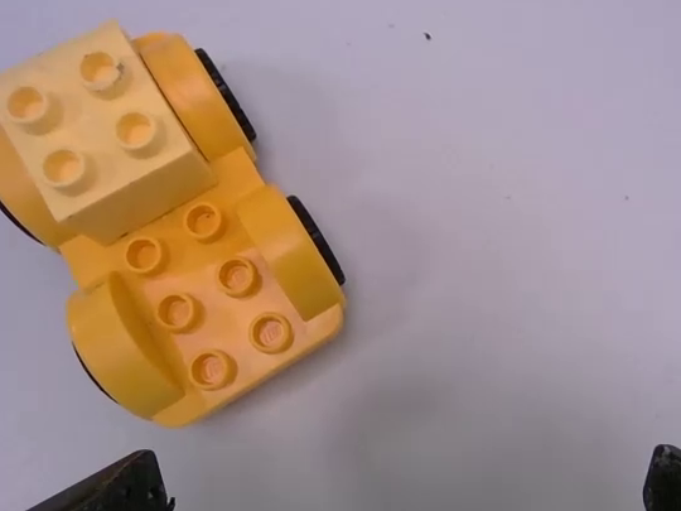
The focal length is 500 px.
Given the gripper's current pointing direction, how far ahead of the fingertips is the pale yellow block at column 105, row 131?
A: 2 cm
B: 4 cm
B
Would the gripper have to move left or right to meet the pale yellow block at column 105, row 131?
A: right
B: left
B
